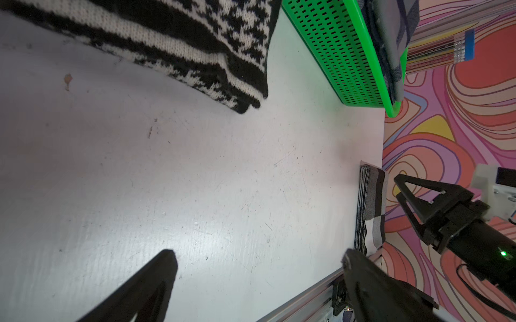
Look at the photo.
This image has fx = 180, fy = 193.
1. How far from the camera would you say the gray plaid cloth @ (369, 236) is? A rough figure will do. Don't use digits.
Fifty centimetres
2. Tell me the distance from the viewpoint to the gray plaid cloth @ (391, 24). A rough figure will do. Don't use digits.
Twenty-five centimetres
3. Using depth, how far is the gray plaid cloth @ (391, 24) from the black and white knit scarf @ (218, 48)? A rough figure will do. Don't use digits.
Twenty-five centimetres
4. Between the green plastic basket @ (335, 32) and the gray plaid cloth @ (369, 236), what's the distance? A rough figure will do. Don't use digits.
Forty-eight centimetres
